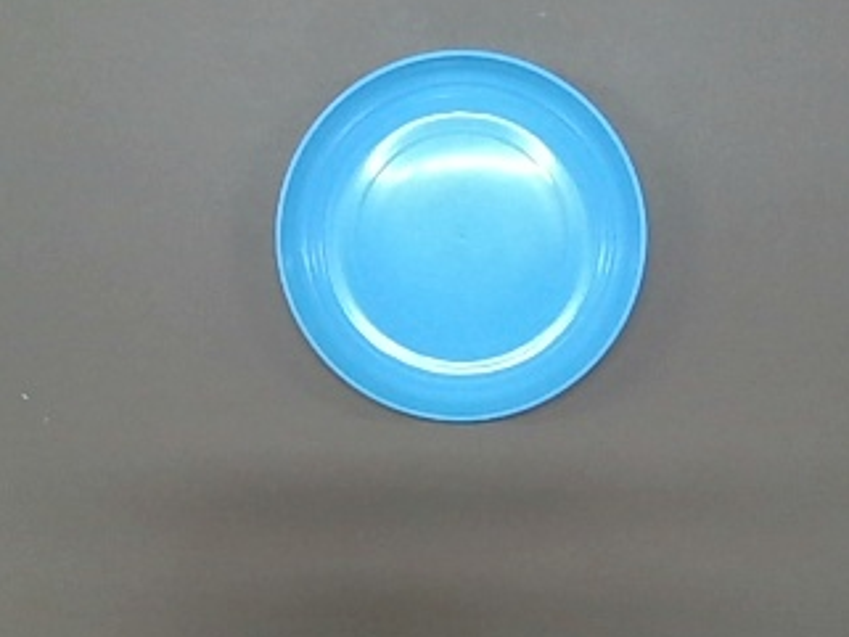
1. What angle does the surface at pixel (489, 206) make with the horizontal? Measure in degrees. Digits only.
1
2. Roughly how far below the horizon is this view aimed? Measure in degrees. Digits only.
86
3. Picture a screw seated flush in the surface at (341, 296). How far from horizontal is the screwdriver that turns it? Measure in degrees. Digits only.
70
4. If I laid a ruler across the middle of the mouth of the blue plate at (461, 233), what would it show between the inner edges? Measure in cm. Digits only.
18.3
